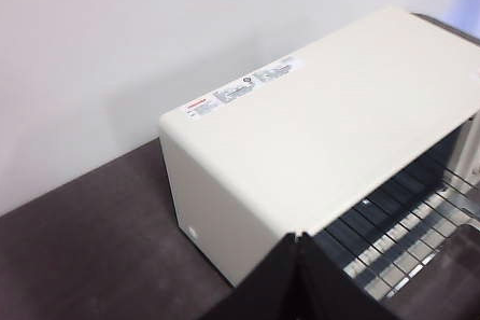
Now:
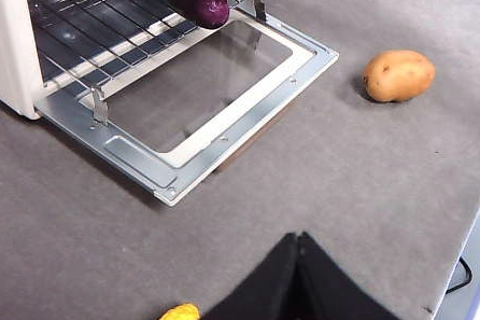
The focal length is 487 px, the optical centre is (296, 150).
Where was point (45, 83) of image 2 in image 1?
hidden
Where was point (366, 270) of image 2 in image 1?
out of view
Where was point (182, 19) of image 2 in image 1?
[411, 225]
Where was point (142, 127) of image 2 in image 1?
out of view
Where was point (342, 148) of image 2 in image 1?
out of view
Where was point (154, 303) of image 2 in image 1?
out of view
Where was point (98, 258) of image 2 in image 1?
out of view
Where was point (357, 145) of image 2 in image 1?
out of view
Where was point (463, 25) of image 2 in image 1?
out of view
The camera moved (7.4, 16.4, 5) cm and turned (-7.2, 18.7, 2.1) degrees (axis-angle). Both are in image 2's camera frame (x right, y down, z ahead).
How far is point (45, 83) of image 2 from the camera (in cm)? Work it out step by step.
Same point in image 1: hidden, so can't triangulate
Depth ≈ 43.8 cm
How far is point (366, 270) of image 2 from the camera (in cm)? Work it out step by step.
Same point in image 1: out of view, so can't triangulate
Depth ≈ 45.1 cm
